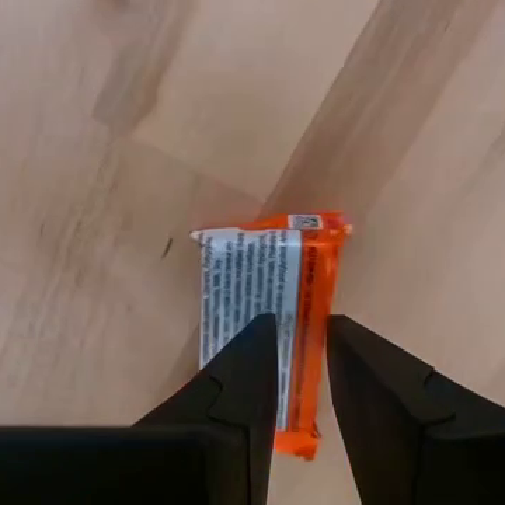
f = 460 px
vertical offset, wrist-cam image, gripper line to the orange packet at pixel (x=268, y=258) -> 0.018 m up
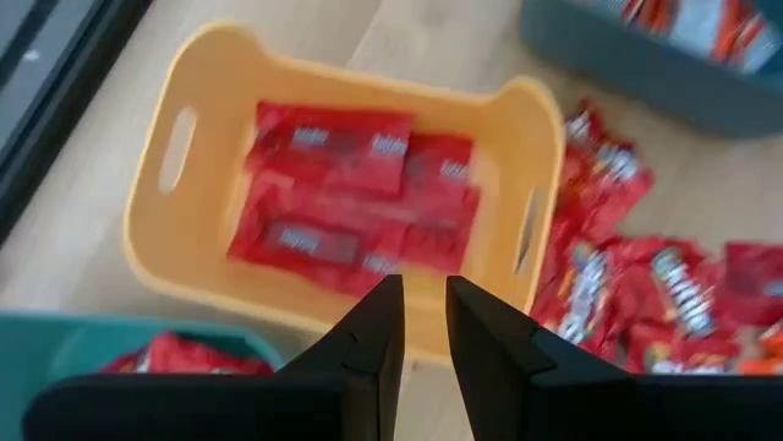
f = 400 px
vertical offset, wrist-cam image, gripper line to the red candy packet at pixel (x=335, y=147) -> 0.014 m up
